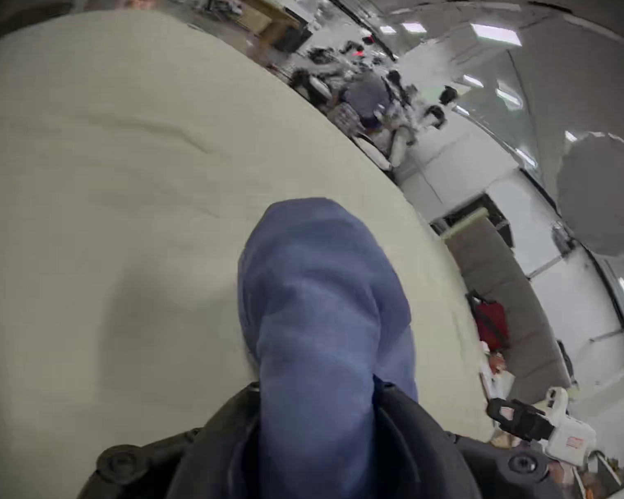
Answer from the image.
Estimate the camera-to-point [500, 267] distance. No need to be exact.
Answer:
The depth is 100 centimeters.
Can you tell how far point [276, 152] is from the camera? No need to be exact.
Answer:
Close to 36 centimeters.
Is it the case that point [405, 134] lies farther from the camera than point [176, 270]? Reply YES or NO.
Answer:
YES
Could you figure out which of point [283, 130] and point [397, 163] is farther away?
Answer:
Point [397, 163] is more distant.
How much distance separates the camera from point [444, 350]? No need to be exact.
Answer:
It's 41 centimeters away.
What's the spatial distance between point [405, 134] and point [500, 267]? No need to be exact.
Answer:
Estimated: 190 centimeters.
